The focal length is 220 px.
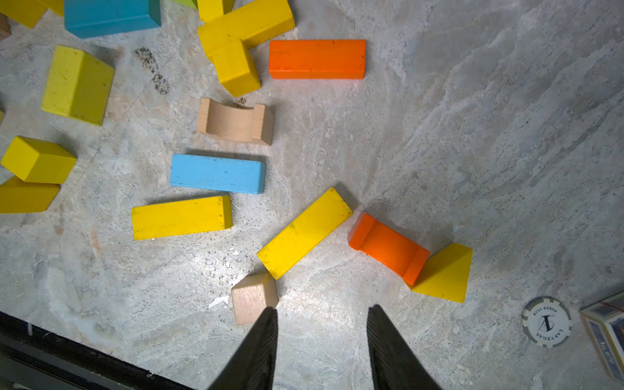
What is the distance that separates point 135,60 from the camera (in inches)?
8.90

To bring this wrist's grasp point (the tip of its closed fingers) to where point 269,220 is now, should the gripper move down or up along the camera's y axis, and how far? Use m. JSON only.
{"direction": "up", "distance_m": 0.026}

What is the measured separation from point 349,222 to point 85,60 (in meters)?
0.283

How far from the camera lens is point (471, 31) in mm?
211

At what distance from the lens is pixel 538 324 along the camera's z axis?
0.198 m

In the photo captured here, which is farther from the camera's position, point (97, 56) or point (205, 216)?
point (97, 56)

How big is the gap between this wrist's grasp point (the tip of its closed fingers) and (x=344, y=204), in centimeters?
11.4

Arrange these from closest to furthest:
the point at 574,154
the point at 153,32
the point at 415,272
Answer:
1. the point at 415,272
2. the point at 574,154
3. the point at 153,32

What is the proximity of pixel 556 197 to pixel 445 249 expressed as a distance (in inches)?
4.48

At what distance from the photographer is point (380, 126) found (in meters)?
0.212

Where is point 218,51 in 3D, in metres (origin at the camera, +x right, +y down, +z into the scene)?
(-0.085, -0.117, 0.194)

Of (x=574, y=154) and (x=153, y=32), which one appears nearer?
(x=574, y=154)

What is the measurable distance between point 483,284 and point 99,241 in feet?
1.239

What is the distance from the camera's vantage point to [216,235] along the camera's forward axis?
0.219 meters

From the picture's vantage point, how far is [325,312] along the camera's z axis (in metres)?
0.210

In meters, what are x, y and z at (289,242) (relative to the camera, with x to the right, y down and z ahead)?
(-0.023, 0.042, 0.200)

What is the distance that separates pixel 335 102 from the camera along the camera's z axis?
0.706ft

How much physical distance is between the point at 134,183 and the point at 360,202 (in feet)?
0.752

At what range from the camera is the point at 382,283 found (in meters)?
0.208

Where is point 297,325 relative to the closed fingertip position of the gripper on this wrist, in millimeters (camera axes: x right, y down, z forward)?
(-18, 68, 116)

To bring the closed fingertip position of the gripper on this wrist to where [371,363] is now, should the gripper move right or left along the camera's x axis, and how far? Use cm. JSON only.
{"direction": "right", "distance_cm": 2.2}

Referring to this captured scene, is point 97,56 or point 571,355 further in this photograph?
point 97,56

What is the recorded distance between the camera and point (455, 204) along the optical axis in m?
0.207

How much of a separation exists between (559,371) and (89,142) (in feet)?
1.630

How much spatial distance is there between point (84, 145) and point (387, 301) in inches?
13.32

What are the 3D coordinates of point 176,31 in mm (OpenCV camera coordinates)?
(-143, -156, 226)

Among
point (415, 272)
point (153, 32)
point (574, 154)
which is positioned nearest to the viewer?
point (415, 272)
